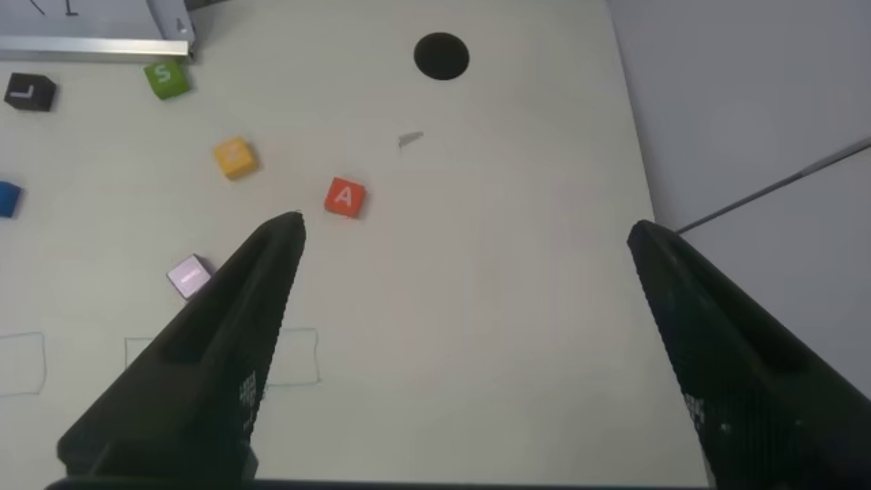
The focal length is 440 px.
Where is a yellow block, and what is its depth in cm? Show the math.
Location: (234, 155)
Endpoints: (227, 142), (243, 174)
Span in pixels = √((243 − 227)² + (174 − 142)²) = 36 px
Real span ≈ 3.4 cm
Depth = focal length × real span / span in pixels = 440 × 3.4 / 36 = 41.6 cm
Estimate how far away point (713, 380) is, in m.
0.090
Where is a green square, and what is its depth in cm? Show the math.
Location: (168, 80)
Endpoints: (160, 63), (174, 96)
Span in pixels = √((174 − 160)² + (96 − 63)²) = 36 px
Real span ≈ 3.2 cm
Depth = focal length × real span / span in pixels = 440 × 3.2 / 36 = 39.1 cm
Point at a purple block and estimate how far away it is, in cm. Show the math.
Location: (188, 276)
Endpoints: (176, 287), (203, 265)
Span in pixels = √((203 − 176)² + (287 − 265)²) = 35 px
Real span ≈ 2.8 cm
Depth = focal length × real span / span in pixels = 440 × 2.8 / 35 = 35.2 cm
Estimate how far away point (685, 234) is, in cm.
42.9
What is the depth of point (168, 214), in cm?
40.3
